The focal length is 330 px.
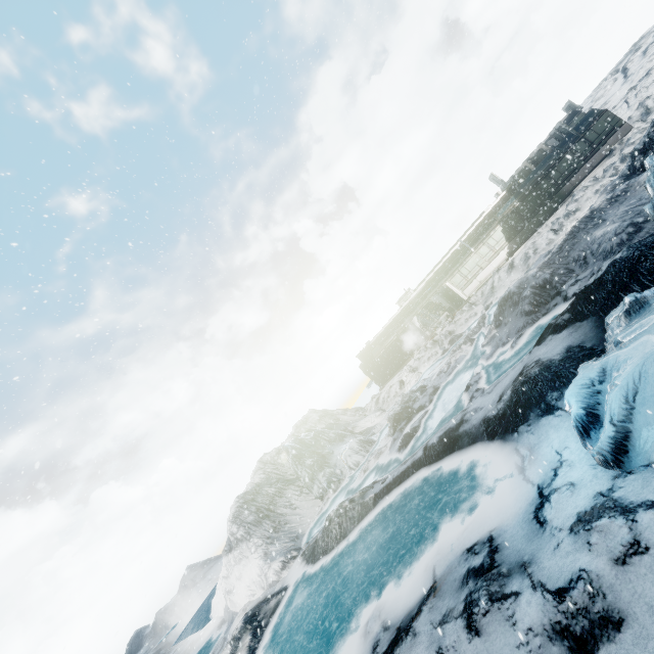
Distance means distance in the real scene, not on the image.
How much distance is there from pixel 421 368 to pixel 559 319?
19.3m

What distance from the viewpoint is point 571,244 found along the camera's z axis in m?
16.7

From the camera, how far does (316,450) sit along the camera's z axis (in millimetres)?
29953

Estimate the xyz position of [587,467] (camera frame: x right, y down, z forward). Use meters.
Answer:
(5.50, 2.97, 6.91)

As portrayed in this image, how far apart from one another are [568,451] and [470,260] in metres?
28.1

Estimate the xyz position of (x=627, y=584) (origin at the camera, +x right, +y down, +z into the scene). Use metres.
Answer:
(4.23, 3.62, 4.60)

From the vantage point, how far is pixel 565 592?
5164 millimetres

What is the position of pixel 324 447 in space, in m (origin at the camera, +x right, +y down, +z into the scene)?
(-0.24, 11.08, 30.19)

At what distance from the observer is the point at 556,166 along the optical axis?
28.6 meters

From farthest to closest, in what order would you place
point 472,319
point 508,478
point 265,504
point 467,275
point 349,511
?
point 467,275
point 472,319
point 265,504
point 349,511
point 508,478

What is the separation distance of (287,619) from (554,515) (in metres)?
14.4

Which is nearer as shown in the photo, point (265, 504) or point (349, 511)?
point (349, 511)

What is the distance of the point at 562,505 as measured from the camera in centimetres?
661

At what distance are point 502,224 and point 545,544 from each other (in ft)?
102

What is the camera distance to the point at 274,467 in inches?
1246

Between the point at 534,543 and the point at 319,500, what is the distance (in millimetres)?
21957

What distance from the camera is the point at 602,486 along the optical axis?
6180 mm

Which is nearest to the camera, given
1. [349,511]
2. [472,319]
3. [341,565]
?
[341,565]

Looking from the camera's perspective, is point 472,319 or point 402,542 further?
point 472,319

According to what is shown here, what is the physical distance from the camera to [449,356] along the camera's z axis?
24.7m

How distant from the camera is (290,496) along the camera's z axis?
27297mm

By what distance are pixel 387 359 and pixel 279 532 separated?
69.1ft

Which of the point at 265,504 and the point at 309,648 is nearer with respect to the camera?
the point at 309,648
